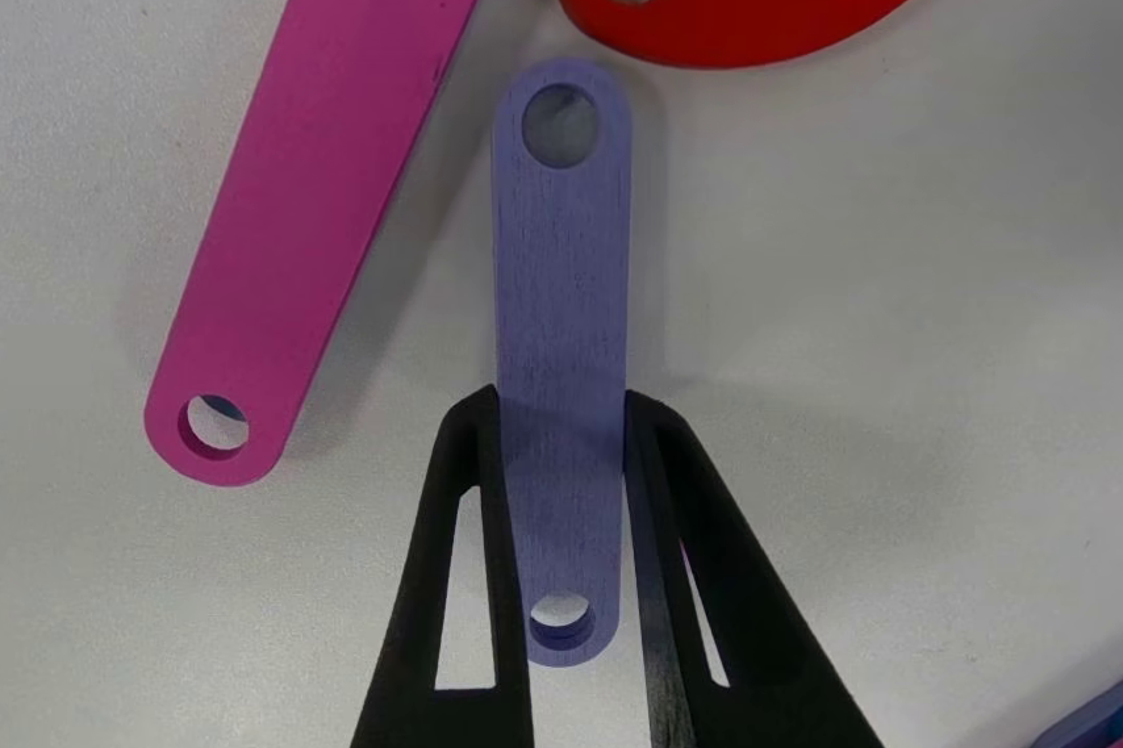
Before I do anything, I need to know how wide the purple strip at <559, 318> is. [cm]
About 1.7 cm, judging by the image.
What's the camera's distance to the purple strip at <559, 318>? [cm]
11.1 cm, roughly.
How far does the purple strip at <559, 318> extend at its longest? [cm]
Probably 8.5 cm.
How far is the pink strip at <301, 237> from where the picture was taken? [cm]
Around 11.1 cm.
